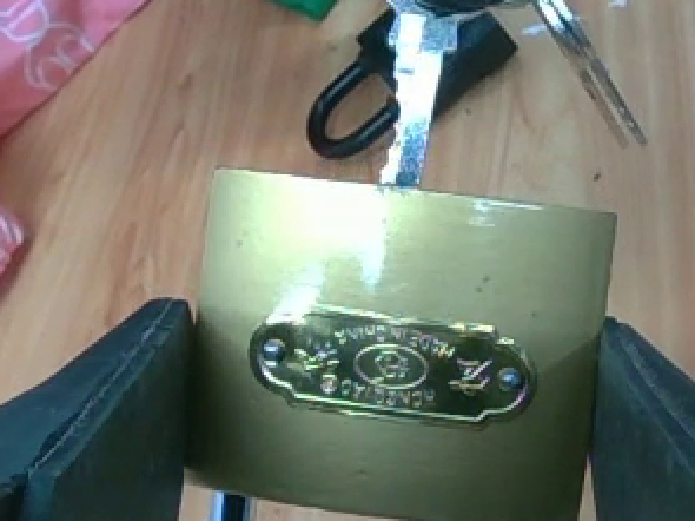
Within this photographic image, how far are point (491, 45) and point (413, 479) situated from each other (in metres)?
0.270

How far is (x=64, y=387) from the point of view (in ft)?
0.361

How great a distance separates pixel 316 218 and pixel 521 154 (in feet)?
0.792

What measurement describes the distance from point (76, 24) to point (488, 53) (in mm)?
269

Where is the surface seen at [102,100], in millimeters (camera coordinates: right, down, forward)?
(-128, -85, 539)

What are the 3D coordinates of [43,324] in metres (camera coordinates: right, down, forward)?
(-0.137, 0.028, 0.472)

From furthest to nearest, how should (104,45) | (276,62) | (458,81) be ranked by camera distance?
1. (104,45)
2. (276,62)
3. (458,81)

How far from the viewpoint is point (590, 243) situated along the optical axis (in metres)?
0.135

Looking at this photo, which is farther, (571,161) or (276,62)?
(276,62)

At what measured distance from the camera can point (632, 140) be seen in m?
0.342

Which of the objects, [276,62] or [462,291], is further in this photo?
[276,62]

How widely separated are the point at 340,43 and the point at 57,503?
391mm

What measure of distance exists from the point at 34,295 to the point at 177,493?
1.247ft

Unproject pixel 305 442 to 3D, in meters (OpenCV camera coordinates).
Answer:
(-0.005, 0.024, 0.139)

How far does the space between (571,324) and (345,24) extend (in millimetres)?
346

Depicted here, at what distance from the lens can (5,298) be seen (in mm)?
497

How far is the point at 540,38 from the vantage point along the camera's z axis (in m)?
0.391

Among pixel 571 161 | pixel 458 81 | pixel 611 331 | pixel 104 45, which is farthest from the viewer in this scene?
pixel 104 45

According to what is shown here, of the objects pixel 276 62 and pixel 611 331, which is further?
pixel 276 62

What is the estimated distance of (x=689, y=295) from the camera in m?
0.305

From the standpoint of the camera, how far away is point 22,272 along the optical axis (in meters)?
0.500

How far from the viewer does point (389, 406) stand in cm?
13.7

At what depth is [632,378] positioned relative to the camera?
0.373 ft
